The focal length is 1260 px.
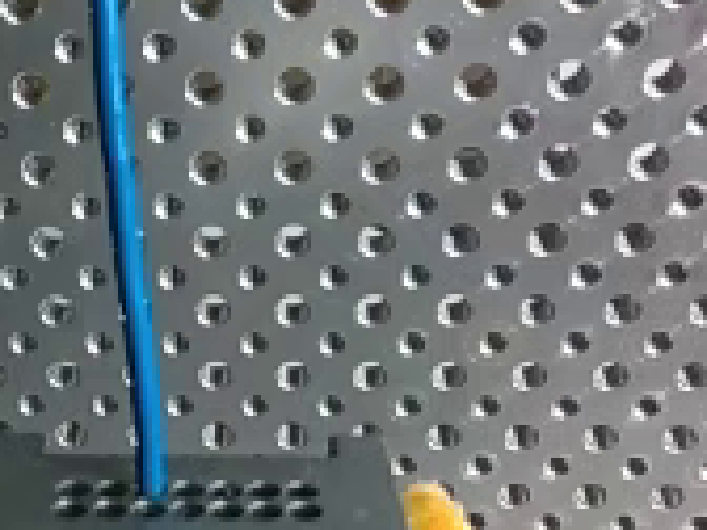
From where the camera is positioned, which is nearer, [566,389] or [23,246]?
[23,246]

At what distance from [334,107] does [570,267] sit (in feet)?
0.235

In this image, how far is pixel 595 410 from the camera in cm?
33.9

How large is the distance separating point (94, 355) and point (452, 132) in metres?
0.107

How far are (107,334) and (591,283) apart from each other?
0.121 metres

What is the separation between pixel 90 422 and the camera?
333 millimetres

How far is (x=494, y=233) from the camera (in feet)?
1.019

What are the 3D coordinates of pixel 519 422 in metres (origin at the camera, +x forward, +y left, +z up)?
(0.340, -0.043, -0.042)

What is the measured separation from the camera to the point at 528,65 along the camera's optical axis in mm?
289

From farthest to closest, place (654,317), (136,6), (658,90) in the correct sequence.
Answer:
(654,317), (658,90), (136,6)

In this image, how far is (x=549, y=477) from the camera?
1.150ft

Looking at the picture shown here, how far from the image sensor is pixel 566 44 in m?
0.287

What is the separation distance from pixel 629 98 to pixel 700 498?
0.121 m

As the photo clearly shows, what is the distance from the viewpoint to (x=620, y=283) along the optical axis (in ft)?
1.049

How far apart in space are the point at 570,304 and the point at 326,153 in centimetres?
7.3

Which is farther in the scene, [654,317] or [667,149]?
[654,317]

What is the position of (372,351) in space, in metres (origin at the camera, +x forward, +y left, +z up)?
(0.326, -0.005, -0.022)

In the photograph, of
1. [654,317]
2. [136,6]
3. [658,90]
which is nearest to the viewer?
[136,6]

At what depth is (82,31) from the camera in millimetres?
279

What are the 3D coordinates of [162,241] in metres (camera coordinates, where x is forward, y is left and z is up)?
(0.306, 0.046, 0.006)

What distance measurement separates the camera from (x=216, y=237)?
312 mm

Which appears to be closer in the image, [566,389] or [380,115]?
[380,115]

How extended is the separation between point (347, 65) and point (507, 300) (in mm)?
74
